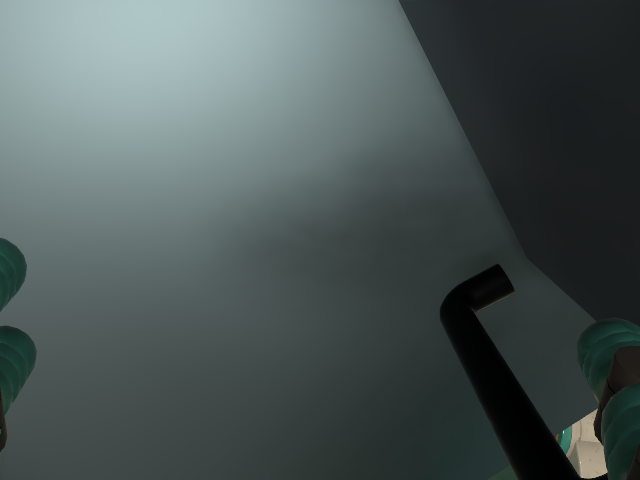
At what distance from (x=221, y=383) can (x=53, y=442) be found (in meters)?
0.130

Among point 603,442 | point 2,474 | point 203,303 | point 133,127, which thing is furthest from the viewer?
point 2,474

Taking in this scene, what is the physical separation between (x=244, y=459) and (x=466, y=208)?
0.234m

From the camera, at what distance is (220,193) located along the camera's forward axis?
310mm

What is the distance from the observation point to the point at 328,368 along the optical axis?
0.349m

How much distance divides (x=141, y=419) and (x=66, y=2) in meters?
0.265

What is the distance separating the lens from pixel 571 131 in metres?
0.145

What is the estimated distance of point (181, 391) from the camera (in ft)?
1.160

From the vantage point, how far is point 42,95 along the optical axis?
0.955 ft

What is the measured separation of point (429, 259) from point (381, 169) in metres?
0.065

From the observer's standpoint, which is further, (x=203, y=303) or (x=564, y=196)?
(x=203, y=303)

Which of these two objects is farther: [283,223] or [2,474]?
[2,474]

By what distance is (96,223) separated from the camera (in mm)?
315

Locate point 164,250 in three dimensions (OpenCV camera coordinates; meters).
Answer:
(-0.096, 0.007, 0.321)

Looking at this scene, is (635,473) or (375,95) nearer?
(635,473)

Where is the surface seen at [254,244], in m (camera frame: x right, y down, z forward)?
(-0.040, 0.003, 0.320)

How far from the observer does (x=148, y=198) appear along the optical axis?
310 millimetres

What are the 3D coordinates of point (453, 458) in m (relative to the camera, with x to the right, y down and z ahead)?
(0.096, 0.157, 0.373)

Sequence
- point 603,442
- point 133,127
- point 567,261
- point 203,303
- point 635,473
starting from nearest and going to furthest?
point 635,473, point 603,442, point 567,261, point 133,127, point 203,303

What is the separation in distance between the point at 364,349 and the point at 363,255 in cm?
6.7

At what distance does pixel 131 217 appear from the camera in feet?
1.031

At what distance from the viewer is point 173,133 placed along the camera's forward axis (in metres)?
0.298

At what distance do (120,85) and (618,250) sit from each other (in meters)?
0.258
